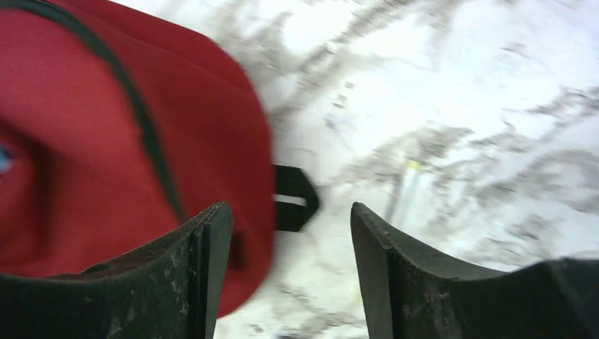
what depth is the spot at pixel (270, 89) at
27.2 cm
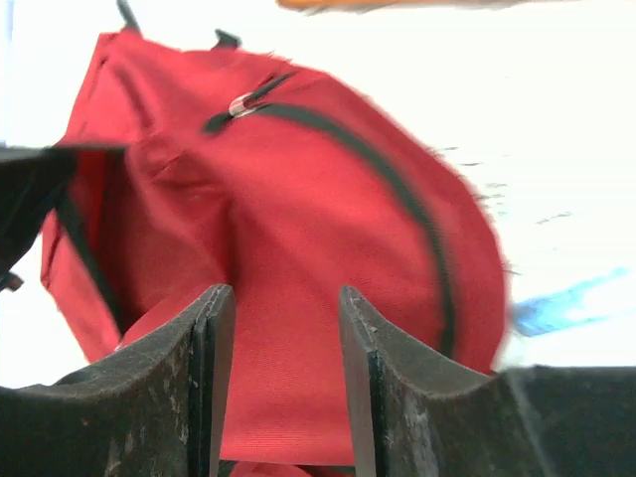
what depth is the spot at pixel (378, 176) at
24.1 cm
